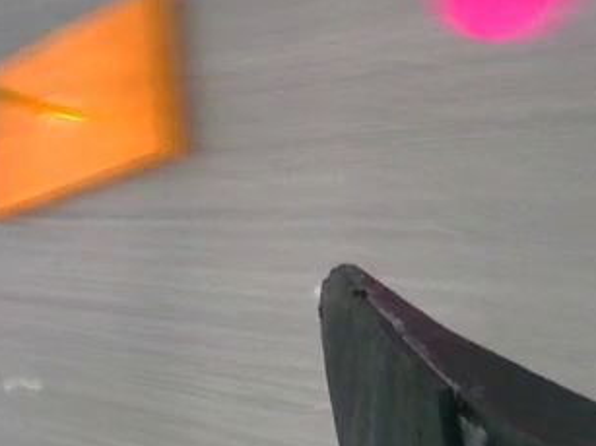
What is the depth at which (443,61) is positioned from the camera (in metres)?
0.452

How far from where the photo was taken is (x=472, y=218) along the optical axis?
43.3 centimetres

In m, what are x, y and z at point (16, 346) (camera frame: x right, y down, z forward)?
(-0.220, 0.097, 0.635)

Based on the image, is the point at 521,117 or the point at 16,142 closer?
the point at 521,117

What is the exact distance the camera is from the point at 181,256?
0.544 meters

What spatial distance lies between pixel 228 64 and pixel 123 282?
0.165 metres

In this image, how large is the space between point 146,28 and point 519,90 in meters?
0.256

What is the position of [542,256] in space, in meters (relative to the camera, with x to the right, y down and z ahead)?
(0.110, 0.015, 0.411)

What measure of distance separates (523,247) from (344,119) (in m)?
0.124

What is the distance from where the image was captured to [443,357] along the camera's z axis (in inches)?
3.93

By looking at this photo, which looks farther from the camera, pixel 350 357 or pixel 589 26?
pixel 589 26

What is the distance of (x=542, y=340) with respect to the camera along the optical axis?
40.7cm

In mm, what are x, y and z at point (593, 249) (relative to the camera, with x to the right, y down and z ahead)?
(129, 11, 399)

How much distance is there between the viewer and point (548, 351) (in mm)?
405

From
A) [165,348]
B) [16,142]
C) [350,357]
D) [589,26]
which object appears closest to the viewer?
[350,357]

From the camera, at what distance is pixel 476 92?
0.438 m

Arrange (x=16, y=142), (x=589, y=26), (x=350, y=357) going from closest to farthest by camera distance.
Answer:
(x=350, y=357)
(x=589, y=26)
(x=16, y=142)

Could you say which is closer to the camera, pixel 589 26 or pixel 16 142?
pixel 589 26

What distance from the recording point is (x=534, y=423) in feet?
0.254

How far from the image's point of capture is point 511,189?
1.390 ft

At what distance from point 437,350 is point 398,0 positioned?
1.300 ft

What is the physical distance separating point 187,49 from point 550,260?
279 millimetres

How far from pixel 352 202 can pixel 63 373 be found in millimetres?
264
